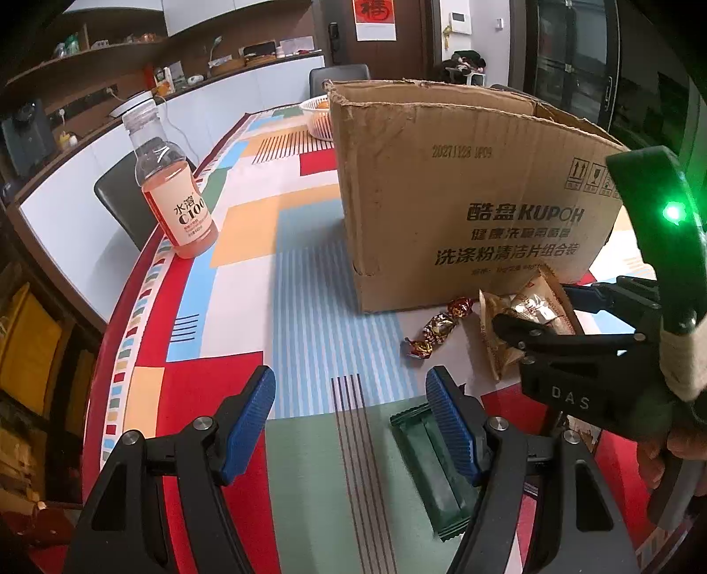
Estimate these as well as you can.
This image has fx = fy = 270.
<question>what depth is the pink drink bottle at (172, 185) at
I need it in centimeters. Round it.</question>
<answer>22 centimeters</answer>
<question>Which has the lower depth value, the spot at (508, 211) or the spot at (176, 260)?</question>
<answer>The spot at (508, 211)</answer>
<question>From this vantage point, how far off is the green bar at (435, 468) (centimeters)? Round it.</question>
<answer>13 centimeters</answer>
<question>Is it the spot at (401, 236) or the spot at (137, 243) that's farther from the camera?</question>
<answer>The spot at (137, 243)</answer>
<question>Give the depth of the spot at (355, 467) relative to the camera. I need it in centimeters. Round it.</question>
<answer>14 centimeters</answer>
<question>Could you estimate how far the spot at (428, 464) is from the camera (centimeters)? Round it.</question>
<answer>13 centimeters</answer>
